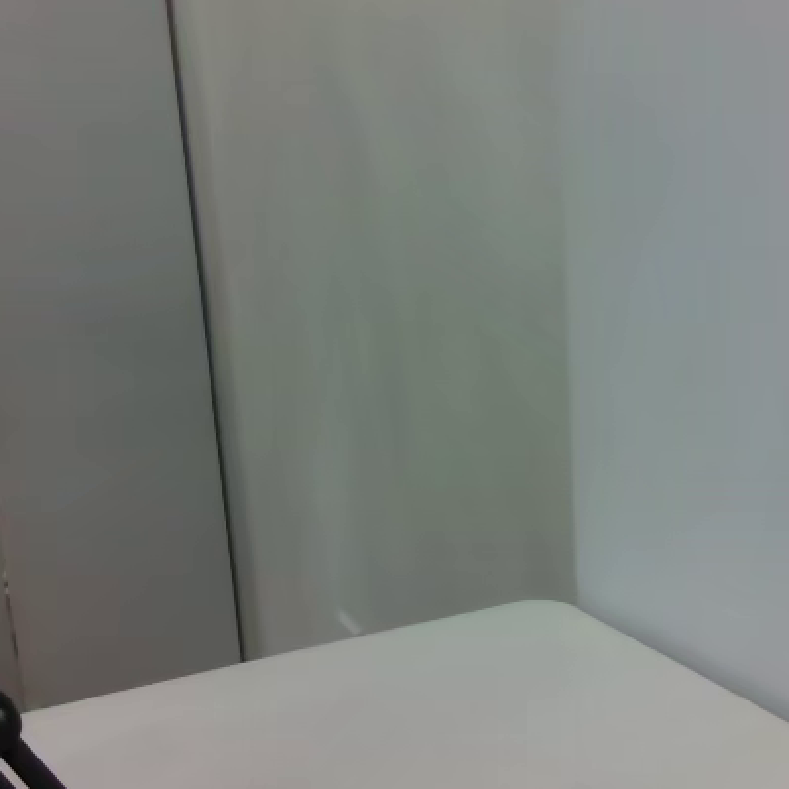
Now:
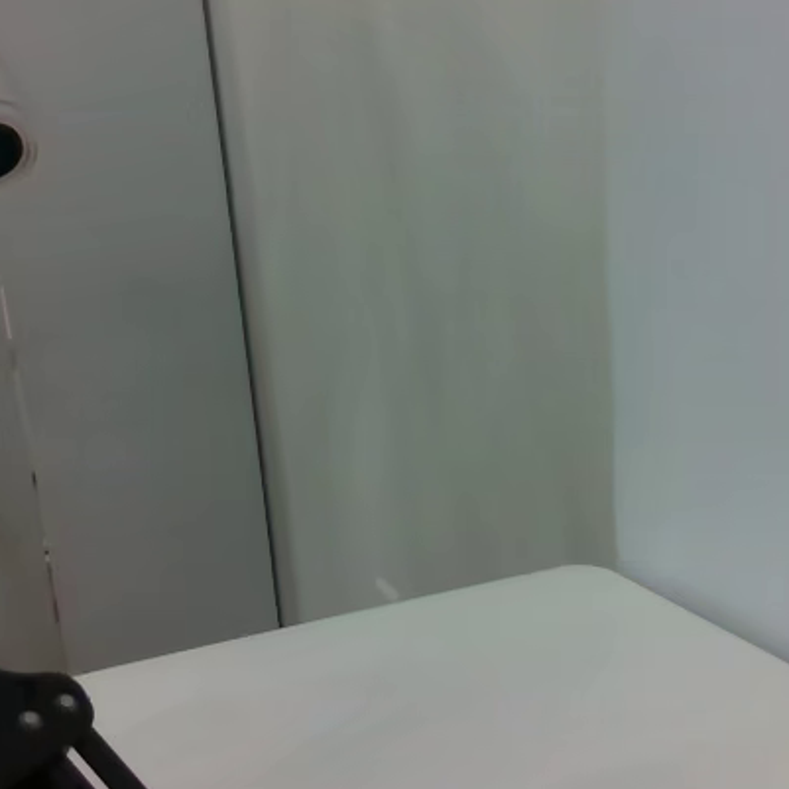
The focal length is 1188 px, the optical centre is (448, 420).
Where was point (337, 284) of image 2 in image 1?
[300, 316]
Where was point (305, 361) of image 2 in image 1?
[269, 392]
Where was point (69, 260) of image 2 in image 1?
[32, 290]
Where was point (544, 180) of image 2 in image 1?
[502, 217]
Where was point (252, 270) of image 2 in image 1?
[217, 301]
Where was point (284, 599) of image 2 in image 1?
[246, 631]
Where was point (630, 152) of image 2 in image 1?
[581, 193]
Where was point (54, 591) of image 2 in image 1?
[12, 623]
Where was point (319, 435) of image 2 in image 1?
[282, 467]
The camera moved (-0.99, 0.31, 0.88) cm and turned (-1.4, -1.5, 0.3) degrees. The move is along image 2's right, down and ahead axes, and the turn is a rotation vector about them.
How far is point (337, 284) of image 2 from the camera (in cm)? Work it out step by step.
Same point in image 1: (300, 316)
Lens distortion: small
With the camera's turn undone = (300, 316) rotated by (1.4, 1.5, -0.3) degrees = (331, 288)
Parallax in x = 331 - 337 = -6 px, too small to triangulate
Estimated depth ~ 163.2 cm
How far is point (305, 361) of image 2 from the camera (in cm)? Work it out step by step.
Same point in image 1: (269, 392)
Lens distortion: small
With the camera's turn undone = (269, 392) rotated by (1.4, 1.5, -0.3) degrees = (300, 364)
Parallax in x = 300 - 305 = -5 px, too small to triangulate
Estimated depth ~ 180.7 cm
